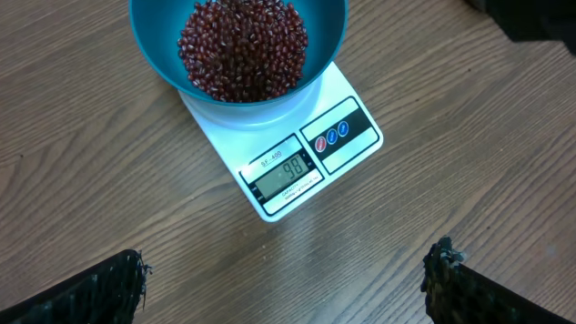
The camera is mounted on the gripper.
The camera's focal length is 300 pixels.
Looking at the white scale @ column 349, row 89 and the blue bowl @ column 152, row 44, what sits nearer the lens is the blue bowl.
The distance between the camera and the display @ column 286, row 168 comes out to 29.4cm.
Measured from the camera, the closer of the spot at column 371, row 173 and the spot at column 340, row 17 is the spot at column 340, row 17.
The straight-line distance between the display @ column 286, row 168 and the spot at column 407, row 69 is 18.5cm.
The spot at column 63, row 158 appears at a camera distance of 29.7cm.
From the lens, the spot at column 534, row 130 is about 33.8cm away.
